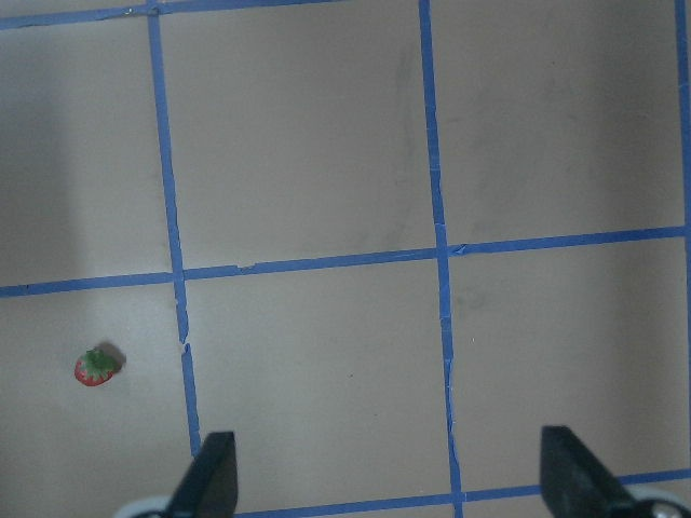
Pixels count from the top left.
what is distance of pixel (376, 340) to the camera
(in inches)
18.5
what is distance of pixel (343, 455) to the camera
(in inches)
18.9
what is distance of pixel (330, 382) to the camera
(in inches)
18.6
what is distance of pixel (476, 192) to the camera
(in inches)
18.2
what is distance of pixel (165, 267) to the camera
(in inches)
18.0
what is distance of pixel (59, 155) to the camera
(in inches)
17.6
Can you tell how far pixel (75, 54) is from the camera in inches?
17.3
